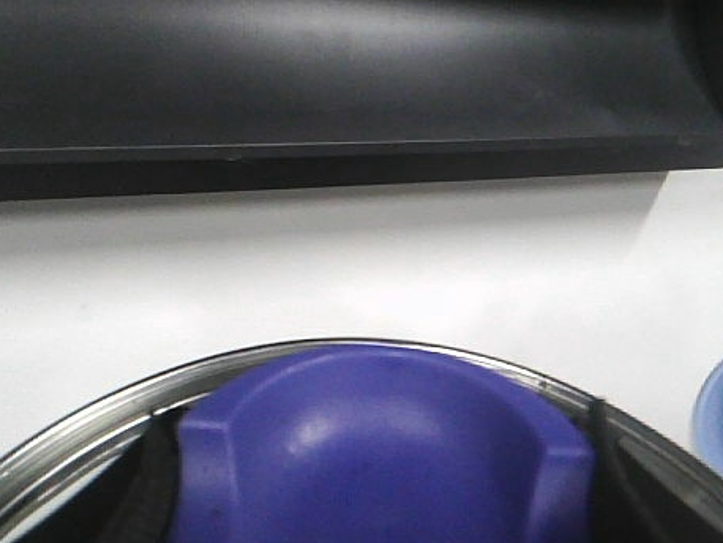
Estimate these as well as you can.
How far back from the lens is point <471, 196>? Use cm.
47.0
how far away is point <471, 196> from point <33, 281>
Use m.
0.248
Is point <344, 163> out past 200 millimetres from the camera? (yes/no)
yes
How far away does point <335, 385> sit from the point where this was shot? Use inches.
4.3
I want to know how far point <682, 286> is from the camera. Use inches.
21.9
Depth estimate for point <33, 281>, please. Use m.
0.392
